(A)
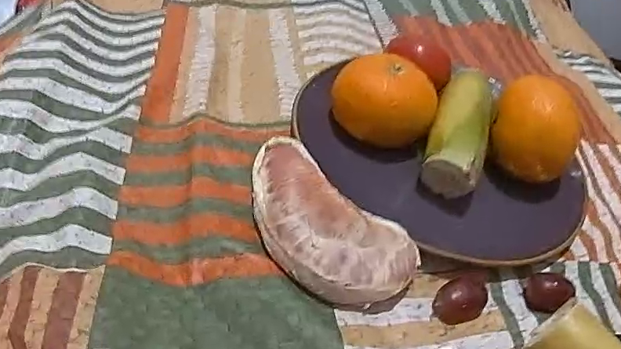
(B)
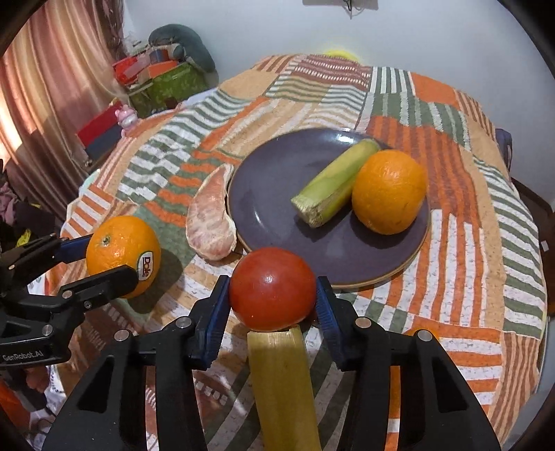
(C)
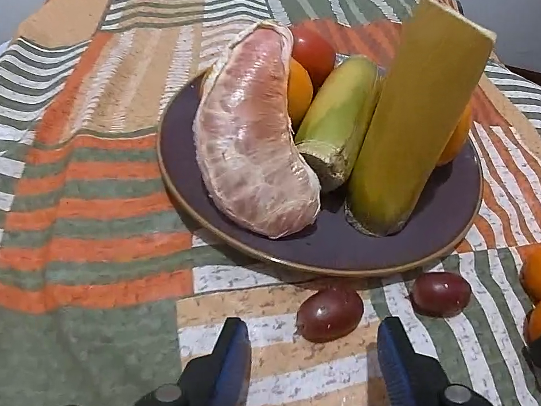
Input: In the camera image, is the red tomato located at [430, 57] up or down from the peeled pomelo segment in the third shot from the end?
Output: Up
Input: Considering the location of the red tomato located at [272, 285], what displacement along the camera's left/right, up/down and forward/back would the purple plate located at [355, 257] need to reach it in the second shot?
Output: 6.5 cm left; 0.4 cm down; 6.1 cm back
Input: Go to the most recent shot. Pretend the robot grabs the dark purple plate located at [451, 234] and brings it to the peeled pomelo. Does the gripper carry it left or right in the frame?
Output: Left
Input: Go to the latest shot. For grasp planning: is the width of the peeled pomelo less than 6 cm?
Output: Yes
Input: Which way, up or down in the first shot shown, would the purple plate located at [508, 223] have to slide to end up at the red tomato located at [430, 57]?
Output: Up
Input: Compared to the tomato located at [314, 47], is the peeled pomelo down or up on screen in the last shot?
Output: Down
